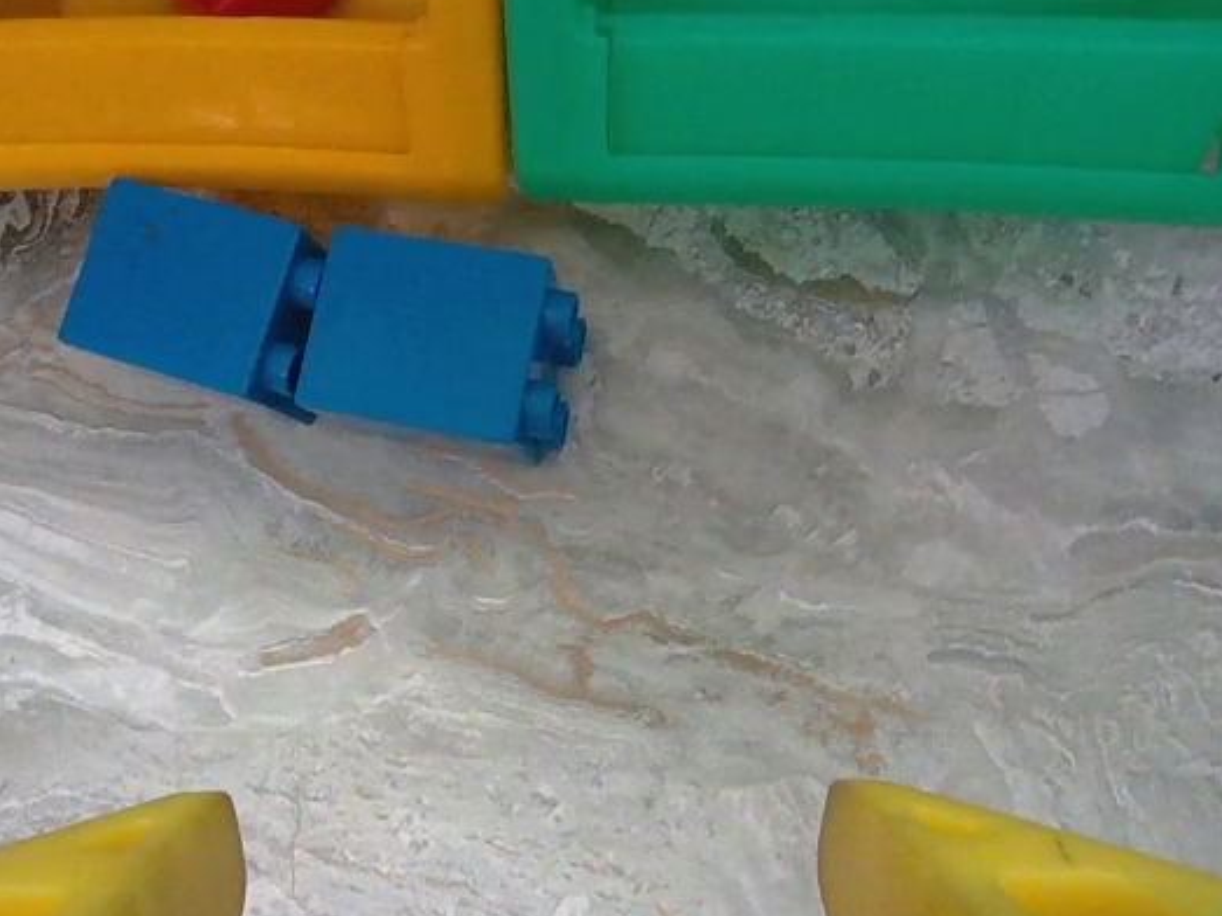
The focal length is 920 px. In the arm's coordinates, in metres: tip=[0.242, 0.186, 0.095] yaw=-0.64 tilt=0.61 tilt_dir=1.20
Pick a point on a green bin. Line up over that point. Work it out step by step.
Green bin: pixel (896, 89)
Where the gripper would land: (606, 733)
Gap right in the picture ≈ 0.051 m
Gap up in the picture ≈ 0.099 m
Picture right, in the arm's axes = (cos(yaw), sin(yaw)) = (cos(-0.64), sin(-0.64)) = (0.802, -0.597)
Picture up, in the arm's axes = (-sin(yaw), cos(yaw)) = (0.597, 0.802)
Move = gap right · picture right + gap up · picture up = 0.051 · (0.802, -0.597) + 0.099 · (0.597, 0.802) = (0.100, 0.049) m
Target = tip + move = (0.242, 0.186) + (0.100, 0.049) = (0.342, 0.235) m
Length of the move = √(0.100² + 0.049²) = 0.111 m
Lined up to begin with (within 0.02 m)? 0.111 ≥ 0.02, so no
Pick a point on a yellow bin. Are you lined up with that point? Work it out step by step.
Yellow bin: pixel (169, 89)
Where the gripper would land: (606, 733)
Gap right in the picture ≈ -0.065 m
Gap up in the picture ≈ 0.111 m
Picture right, in the arm's axes = (cos(yaw), sin(yaw)) = (cos(-0.64), sin(-0.64)) = (0.802, -0.597)
Picture up, in the arm's axes = (-sin(yaw), cos(yaw)) = (0.597, 0.802)
Move = gap right · picture right + gap up · picture up = -0.065 · (0.802, -0.597) + 0.111 · (0.597, 0.802) = (0.014, 0.128) m
Target = tip + move = (0.242, 0.186) + (0.014, 0.128) = (0.256, 0.314) m
Length of the move = √(0.014² + 0.128²) = 0.129 m
Lined up (within 0.02 m)? 0.129 ≥ 0.02, so no
